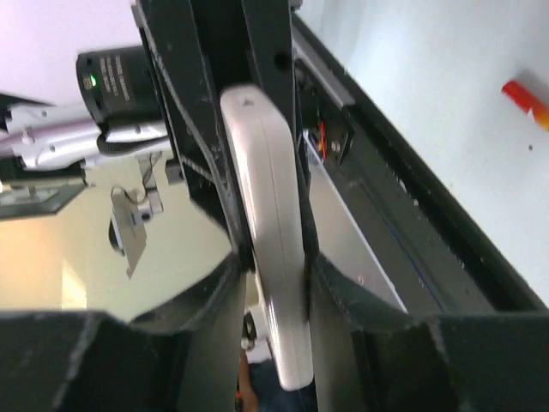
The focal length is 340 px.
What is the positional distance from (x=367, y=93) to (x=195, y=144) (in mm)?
296

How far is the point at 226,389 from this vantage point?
0.257 feet

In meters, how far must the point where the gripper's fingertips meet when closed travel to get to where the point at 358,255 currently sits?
0.380

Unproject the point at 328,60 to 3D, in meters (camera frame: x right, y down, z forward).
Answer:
(0.072, -0.213, 0.482)

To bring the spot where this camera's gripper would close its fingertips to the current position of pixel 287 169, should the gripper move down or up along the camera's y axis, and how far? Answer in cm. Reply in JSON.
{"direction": "up", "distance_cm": 2.9}

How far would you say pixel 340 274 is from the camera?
101 mm

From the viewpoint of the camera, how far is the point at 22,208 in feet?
2.204

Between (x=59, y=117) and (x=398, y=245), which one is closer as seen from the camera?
(x=59, y=117)

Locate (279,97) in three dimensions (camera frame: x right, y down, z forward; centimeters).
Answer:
(0.0, -4.6, 13.8)

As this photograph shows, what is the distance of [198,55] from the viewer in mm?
141

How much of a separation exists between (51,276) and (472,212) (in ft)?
5.801

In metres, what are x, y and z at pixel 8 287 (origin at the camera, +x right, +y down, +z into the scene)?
(-1.225, 0.356, 1.504)

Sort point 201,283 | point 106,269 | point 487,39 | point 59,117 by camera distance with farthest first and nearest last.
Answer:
point 106,269 → point 59,117 → point 487,39 → point 201,283

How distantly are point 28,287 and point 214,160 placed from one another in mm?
1836

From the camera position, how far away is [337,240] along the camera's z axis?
569 mm

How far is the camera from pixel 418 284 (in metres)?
0.378

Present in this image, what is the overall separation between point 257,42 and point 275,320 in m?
0.116

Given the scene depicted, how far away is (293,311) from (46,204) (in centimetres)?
75.1

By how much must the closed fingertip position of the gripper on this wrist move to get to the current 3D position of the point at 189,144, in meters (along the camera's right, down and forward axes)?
(-0.044, -0.049, 0.021)

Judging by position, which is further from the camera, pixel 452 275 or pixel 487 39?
pixel 452 275

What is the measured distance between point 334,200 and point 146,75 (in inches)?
14.83

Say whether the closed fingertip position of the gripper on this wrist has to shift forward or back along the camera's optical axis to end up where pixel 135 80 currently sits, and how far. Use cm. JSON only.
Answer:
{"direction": "forward", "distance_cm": 7.4}

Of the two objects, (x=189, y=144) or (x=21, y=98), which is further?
(x=21, y=98)

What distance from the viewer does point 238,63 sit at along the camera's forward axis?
0.534 ft

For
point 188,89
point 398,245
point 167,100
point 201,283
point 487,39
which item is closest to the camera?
point 201,283

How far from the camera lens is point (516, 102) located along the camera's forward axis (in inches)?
8.89

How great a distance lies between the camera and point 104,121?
23.1 cm
